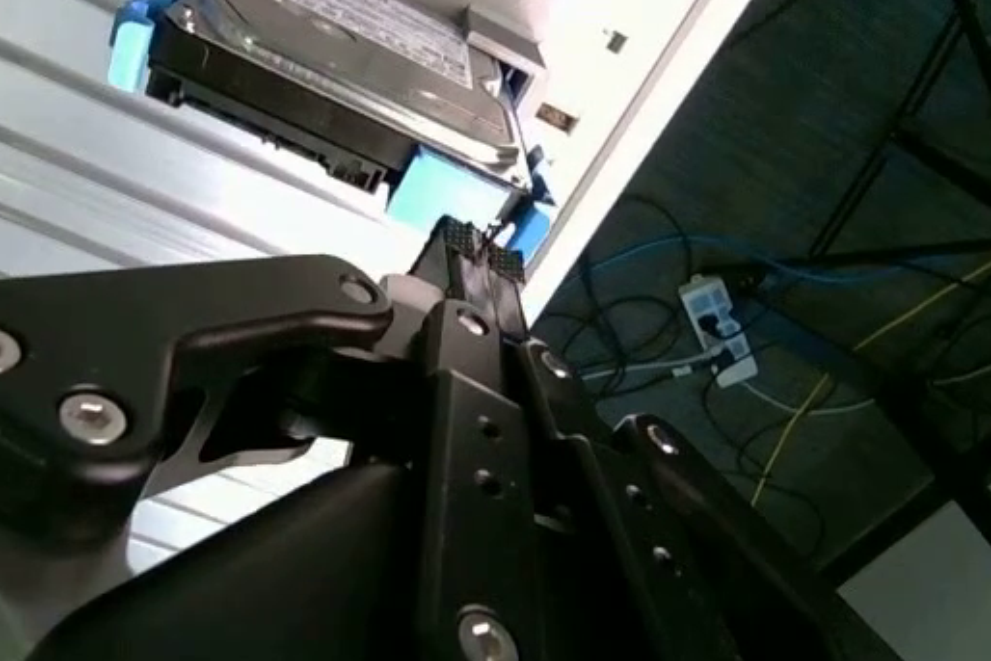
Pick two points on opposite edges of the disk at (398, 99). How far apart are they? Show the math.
Real span ≈ 9.5 cm
Edge pixels: (179, 0), (523, 156)
Span in pixels = sqrt((523 - 179)^2 + (156 - 0)^2) = 378 px
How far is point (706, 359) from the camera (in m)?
1.356
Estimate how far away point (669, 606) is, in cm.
7.7
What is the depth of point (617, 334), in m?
1.362
